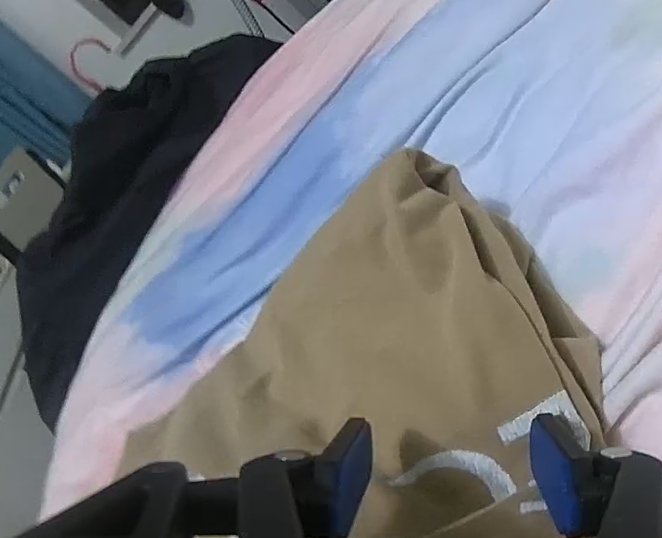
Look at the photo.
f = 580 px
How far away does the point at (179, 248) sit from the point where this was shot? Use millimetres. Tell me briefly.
The depth of the point at (179, 248) is 517mm.

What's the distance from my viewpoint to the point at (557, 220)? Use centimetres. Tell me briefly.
Measured from the camera, the point at (557, 220) is 21.4cm away.

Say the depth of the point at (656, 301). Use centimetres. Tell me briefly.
In camera coordinates, the point at (656, 301) has a depth of 16.2cm.

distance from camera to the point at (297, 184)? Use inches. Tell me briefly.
Seen from the camera, the point at (297, 184) lies at a depth of 15.3in.

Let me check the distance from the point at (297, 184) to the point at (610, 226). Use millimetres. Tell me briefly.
The point at (297, 184) and the point at (610, 226) sit about 235mm from each other.

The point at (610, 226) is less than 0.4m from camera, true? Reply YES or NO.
YES

